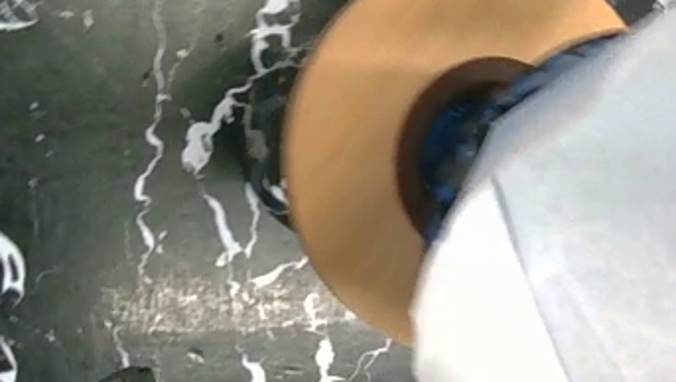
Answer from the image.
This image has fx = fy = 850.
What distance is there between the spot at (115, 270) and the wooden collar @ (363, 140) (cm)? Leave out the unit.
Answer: 16.7
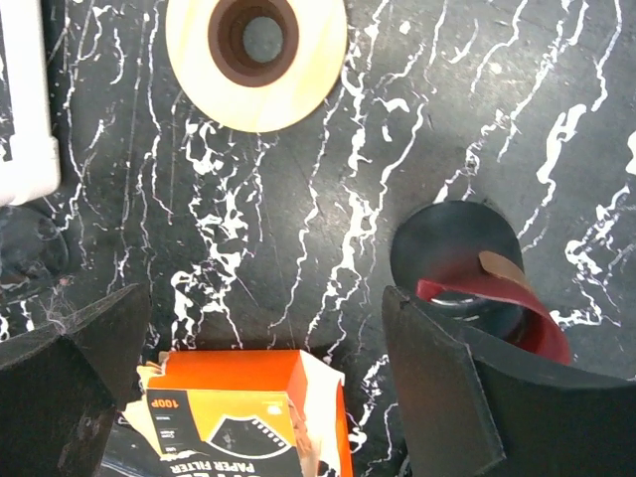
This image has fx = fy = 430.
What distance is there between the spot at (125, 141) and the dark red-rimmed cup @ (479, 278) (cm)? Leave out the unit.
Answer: 28.2
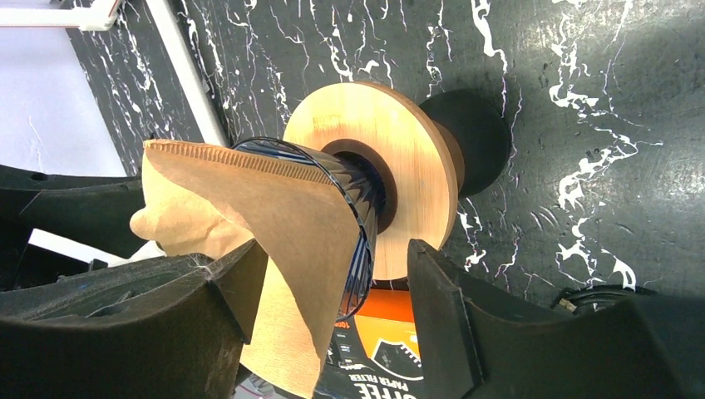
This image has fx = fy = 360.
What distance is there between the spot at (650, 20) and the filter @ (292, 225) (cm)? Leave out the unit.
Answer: 24.8
